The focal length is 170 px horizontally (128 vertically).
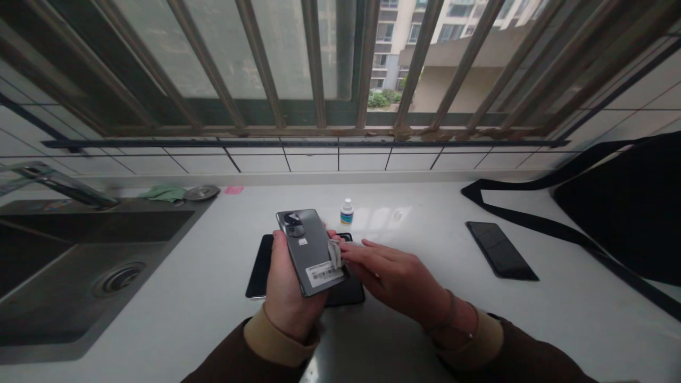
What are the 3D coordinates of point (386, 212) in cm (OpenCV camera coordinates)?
(11.5, 7.4, 47.3)

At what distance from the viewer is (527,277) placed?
323 millimetres

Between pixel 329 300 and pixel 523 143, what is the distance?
0.721 metres

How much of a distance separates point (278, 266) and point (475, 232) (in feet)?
1.468

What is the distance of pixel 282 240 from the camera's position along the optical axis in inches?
9.56

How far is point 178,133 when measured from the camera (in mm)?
420

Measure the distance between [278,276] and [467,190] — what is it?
57.7 centimetres

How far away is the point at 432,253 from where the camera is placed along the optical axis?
0.379 metres

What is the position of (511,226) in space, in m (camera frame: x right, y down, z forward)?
(0.417, 0.115, 0.427)

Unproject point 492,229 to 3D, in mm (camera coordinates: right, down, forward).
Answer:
(361, 121, 420)

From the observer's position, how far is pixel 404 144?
1.534 ft

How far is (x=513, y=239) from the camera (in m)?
0.393

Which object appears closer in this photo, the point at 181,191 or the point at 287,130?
the point at 287,130

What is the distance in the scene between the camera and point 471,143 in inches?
18.96

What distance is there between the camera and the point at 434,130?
17.69 inches

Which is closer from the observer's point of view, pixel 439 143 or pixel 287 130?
pixel 287 130

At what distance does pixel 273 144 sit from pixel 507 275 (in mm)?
637

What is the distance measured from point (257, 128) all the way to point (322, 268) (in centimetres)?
43.9

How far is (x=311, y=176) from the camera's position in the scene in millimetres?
539

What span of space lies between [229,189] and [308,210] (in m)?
0.370
